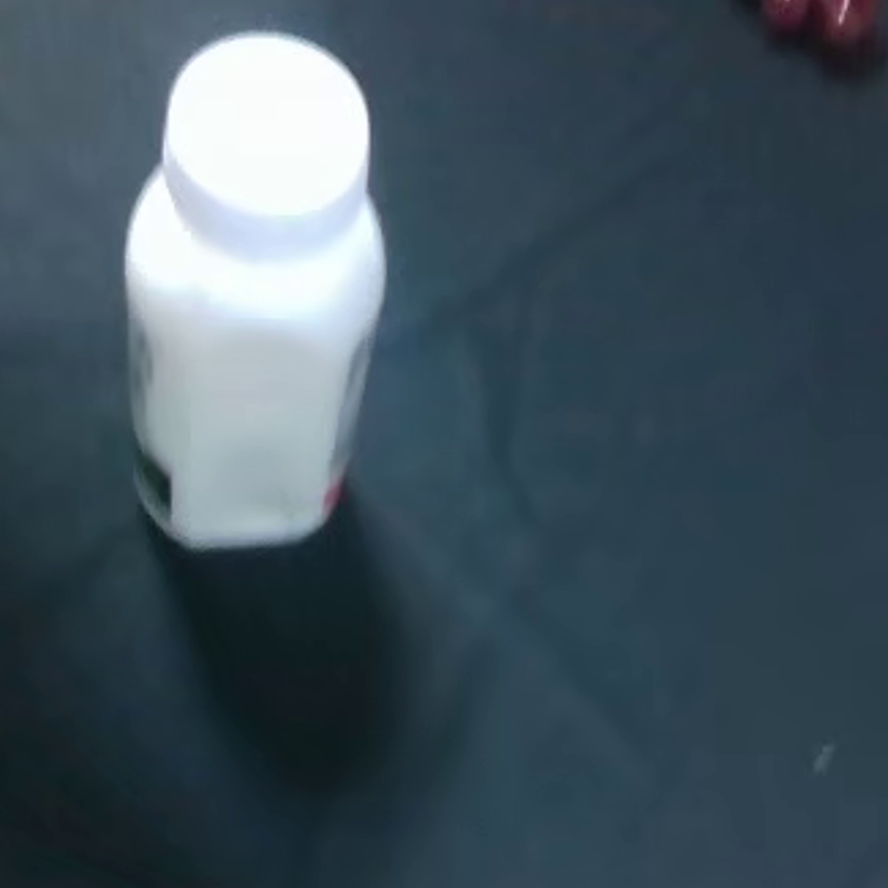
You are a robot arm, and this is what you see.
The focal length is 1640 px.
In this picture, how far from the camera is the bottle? 34.0 cm.
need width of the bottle 5.6 cm.
